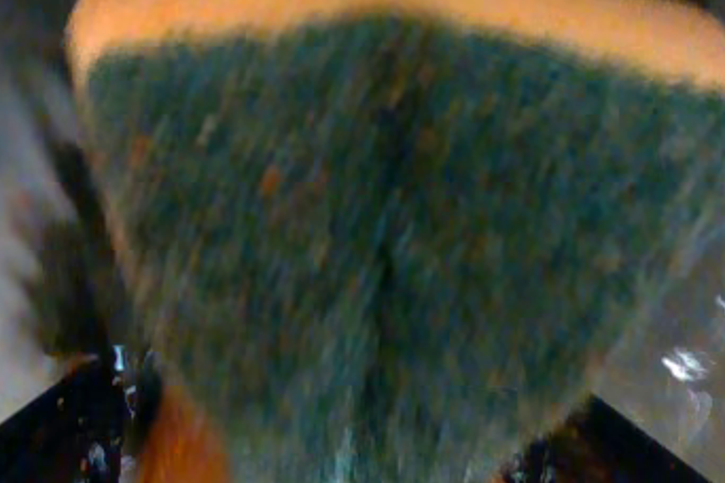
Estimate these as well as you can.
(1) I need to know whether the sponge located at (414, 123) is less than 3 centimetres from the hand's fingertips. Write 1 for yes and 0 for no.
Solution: 0
